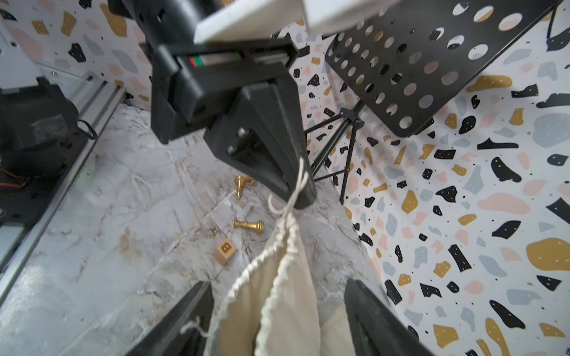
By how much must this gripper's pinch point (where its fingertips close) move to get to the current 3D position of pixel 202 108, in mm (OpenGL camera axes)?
(-42, 85, -12)

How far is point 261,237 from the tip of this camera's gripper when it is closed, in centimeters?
38.5

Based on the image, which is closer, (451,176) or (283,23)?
(283,23)

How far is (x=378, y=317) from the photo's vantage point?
7.0cm

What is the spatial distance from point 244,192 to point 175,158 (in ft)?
0.610

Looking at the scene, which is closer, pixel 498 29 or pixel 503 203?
pixel 498 29

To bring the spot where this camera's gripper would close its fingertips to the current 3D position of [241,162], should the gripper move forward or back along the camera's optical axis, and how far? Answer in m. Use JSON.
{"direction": "forward", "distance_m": 0.055}

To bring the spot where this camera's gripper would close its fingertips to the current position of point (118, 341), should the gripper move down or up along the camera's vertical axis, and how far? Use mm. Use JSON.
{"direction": "down", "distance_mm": 150}

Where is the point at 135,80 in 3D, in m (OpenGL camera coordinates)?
(-0.406, 0.251, -0.559)

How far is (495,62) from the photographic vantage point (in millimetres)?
462

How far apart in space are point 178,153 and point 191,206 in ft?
0.503

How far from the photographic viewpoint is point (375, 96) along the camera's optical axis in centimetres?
44.2

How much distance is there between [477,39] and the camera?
12.29 inches

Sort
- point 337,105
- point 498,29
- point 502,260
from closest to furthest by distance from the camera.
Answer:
point 498,29 → point 502,260 → point 337,105

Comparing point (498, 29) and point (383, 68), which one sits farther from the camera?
point (383, 68)

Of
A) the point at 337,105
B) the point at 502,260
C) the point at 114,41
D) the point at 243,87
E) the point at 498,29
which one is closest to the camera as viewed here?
the point at 243,87

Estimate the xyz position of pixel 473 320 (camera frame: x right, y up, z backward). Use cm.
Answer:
(40.6, -28.2, -41.9)

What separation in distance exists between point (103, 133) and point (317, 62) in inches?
23.67

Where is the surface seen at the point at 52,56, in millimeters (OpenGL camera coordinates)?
(-557, 274, -487)

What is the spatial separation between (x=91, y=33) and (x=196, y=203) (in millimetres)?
457

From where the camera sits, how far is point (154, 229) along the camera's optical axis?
1.207ft

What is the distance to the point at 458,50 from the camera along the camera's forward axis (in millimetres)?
329

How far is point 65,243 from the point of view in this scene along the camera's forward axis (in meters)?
0.296

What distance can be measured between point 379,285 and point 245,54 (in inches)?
25.31

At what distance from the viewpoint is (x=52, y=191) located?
32.4 cm

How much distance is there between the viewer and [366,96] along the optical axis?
46.1 centimetres

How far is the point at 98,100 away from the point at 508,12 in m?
0.807
